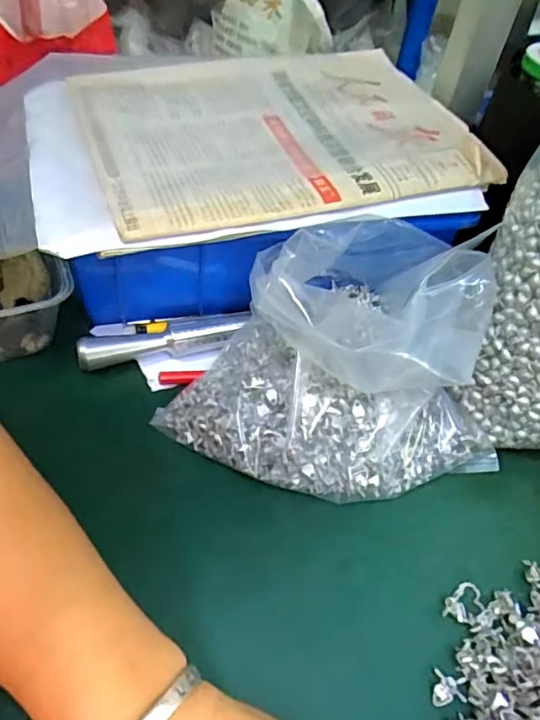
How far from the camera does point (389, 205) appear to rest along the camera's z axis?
0.365m

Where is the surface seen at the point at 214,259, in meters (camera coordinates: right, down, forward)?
(-0.040, -0.071, 0.397)

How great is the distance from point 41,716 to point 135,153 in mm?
308

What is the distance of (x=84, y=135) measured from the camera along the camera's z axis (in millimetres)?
376

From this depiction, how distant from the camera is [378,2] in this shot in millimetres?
1693

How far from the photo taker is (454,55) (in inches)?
16.84

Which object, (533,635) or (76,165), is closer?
(533,635)

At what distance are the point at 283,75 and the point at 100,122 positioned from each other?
0.510 ft

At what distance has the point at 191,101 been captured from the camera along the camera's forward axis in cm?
41.2

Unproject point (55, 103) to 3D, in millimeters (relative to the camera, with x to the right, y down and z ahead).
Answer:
(-155, -185, 403)

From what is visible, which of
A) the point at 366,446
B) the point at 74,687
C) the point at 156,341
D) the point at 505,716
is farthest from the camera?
the point at 156,341

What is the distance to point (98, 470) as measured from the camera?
0.340 metres

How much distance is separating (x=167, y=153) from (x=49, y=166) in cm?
7.7

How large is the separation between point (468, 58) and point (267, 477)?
348 millimetres

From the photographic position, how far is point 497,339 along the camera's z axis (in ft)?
1.091

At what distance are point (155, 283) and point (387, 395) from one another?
188 mm

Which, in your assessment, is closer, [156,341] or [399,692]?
[399,692]

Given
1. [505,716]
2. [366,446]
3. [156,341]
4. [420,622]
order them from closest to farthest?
[505,716], [420,622], [366,446], [156,341]

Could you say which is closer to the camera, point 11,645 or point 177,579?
point 11,645

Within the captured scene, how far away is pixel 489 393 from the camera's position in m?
0.342

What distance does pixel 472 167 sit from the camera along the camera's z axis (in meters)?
0.382

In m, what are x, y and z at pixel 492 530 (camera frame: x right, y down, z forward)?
(0.133, 0.102, 0.334)
